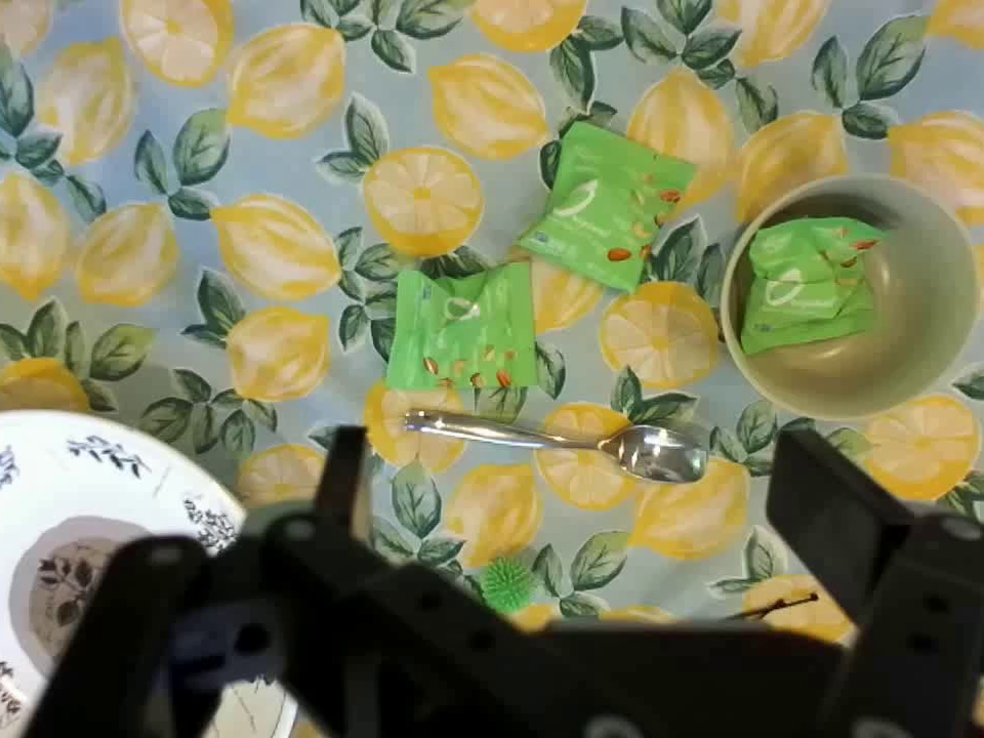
With the gripper fingers opening to 40 mm, is the green packet seen at x=619, y=182 too wide to fit between them?
Answer: Yes
Is the green spiky ball seen at x=505, y=577 on the right-hand or left-hand side of the spoon seen at x=656, y=452 in this picture?
Answer: Left
The green spiky ball seen at x=505, y=577 needs to end up where the green packet seen at x=619, y=182 is; how far left/right, up/down and forward/back should it go by the camera's axes? (Unit: millimetres) A rough figure will do.
Answer: Right 66 mm, then up 273 mm, then back 69 mm
